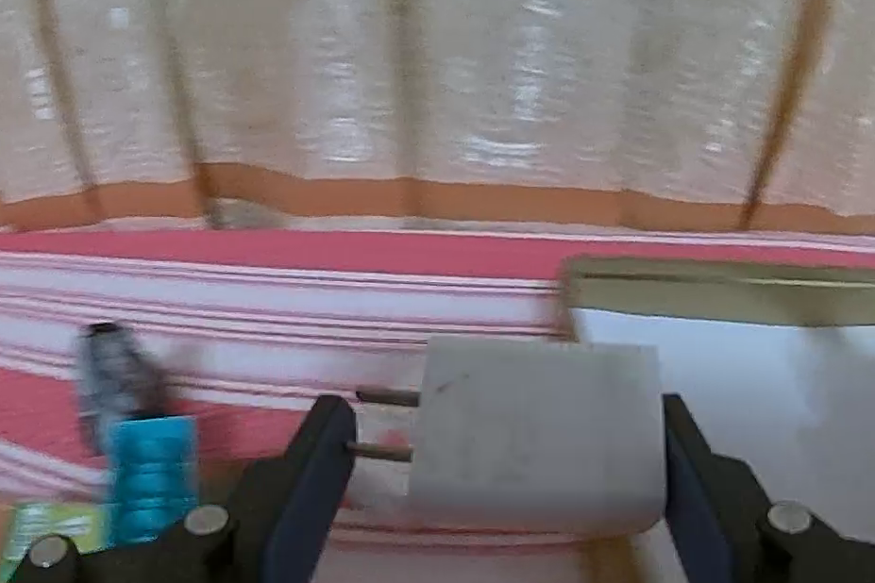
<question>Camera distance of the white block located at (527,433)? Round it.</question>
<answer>About 10 centimeters</answer>
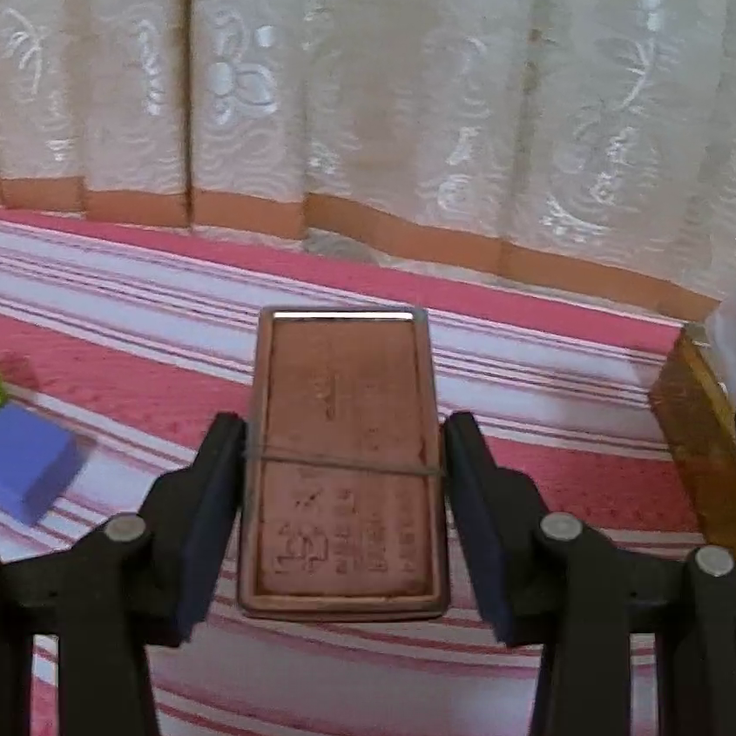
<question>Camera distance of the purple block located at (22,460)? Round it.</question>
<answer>About 17 centimeters</answer>
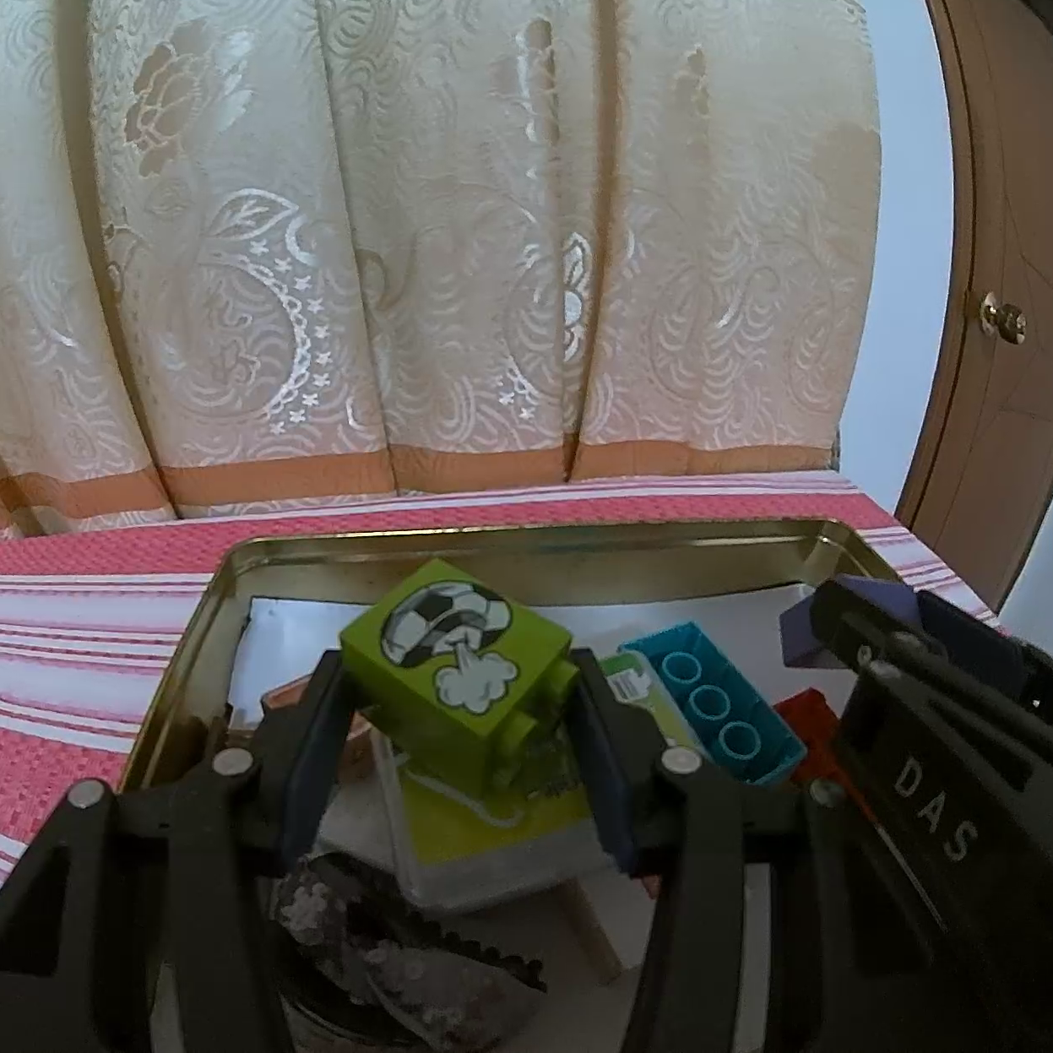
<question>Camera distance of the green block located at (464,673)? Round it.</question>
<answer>About 10 centimeters</answer>
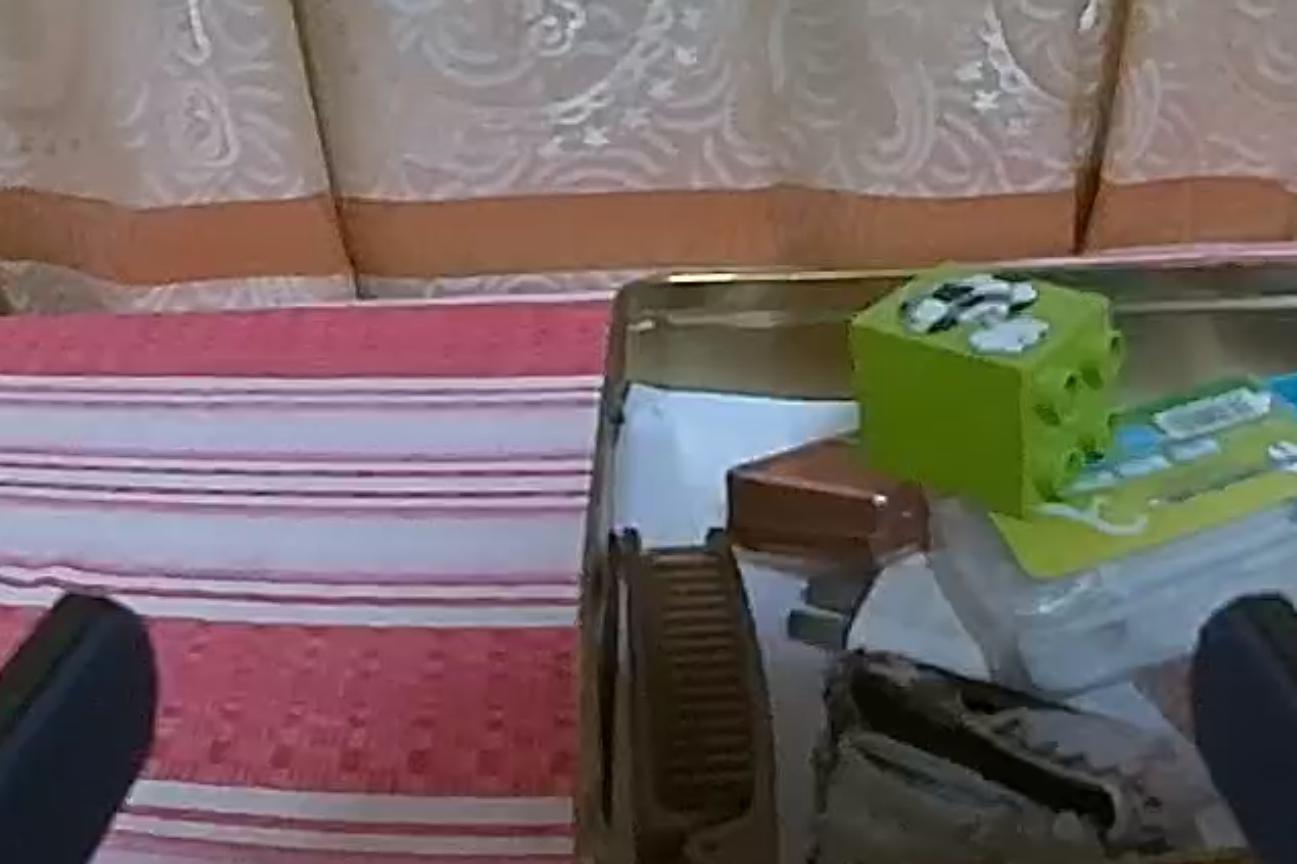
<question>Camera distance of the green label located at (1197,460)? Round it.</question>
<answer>About 22 centimeters</answer>
